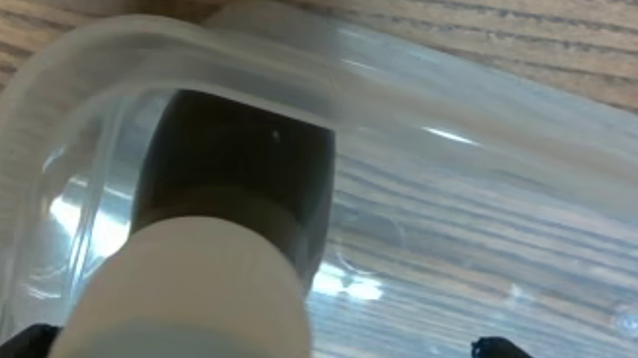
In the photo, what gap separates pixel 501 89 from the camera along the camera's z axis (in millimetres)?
174

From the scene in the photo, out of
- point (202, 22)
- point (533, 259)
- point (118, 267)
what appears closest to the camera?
point (118, 267)

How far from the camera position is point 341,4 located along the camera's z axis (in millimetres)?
164

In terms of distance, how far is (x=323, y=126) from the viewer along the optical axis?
0.574 feet

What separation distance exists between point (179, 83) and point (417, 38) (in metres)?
0.065

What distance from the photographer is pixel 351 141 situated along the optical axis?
179mm

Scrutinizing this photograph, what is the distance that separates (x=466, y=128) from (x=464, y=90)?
0.035 feet

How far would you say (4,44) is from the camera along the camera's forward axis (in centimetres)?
16.6

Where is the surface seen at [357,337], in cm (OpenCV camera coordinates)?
(1.2, 5.0, 20.6)

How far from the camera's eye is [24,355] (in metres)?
0.080

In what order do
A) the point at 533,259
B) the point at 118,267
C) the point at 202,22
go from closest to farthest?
the point at 118,267 → the point at 202,22 → the point at 533,259

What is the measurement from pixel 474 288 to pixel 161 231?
0.139 m

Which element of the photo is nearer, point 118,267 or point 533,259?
point 118,267

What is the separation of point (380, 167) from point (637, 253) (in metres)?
0.080

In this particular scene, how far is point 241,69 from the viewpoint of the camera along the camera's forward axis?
0.554 ft

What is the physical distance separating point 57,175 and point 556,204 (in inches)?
5.69

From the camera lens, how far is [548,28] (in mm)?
167

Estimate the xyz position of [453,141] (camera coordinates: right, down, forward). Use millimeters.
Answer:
(37, -11, 180)

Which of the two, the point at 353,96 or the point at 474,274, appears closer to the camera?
the point at 353,96

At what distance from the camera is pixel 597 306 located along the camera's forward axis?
202mm

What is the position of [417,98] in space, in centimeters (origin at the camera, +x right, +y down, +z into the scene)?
(2.6, -2.2, 17.5)

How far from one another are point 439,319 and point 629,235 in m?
0.060

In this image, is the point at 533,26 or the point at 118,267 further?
the point at 533,26
